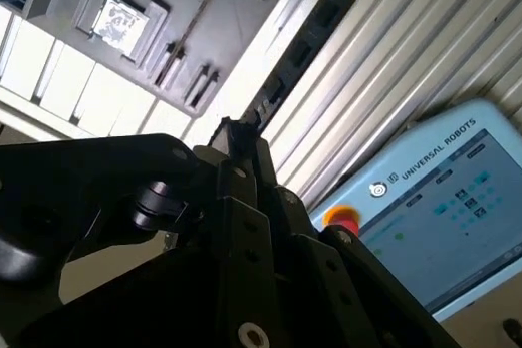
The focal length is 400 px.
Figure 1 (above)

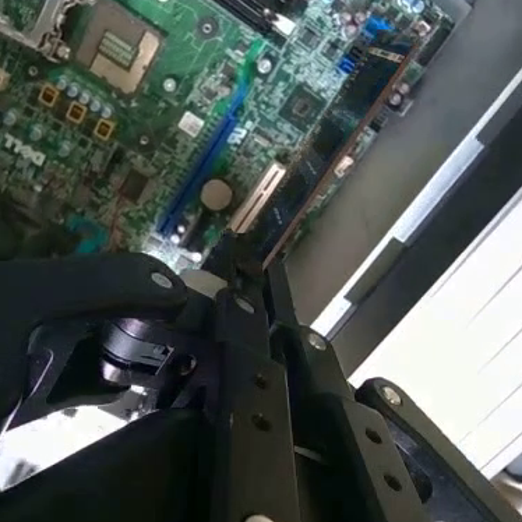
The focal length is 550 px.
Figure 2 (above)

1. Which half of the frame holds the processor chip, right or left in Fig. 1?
left
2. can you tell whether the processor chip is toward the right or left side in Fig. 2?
left
